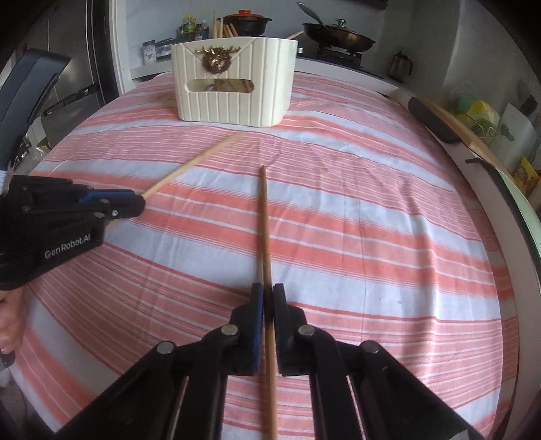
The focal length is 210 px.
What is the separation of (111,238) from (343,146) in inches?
10.76

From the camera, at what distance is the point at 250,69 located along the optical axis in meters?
0.19

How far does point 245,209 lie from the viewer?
6.51 inches

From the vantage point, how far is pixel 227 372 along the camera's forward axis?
0.203ft

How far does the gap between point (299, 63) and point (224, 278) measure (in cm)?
69.8

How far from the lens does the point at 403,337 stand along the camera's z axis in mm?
108

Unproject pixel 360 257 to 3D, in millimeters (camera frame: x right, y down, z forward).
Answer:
(72, 18, 147)

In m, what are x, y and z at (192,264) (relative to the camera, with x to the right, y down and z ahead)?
(-0.050, 0.021, 0.134)

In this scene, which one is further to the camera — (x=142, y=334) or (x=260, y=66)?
(x=260, y=66)

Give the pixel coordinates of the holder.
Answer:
[233,88]

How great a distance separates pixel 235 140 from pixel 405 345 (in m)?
0.26

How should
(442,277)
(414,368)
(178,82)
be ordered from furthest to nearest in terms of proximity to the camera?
(178,82)
(442,277)
(414,368)

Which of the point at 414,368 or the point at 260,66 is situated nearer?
the point at 414,368

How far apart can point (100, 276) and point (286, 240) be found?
0.483 ft

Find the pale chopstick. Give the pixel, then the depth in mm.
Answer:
[192, 160], 198 mm

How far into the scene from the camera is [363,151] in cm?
23.7

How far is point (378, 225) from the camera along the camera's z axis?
0.544ft

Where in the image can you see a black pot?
[248,24]

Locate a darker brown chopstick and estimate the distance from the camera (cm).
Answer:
(264, 220), 15.9 cm

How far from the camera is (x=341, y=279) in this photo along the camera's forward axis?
0.446ft

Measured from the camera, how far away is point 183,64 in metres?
0.19

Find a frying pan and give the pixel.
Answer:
[338,35]
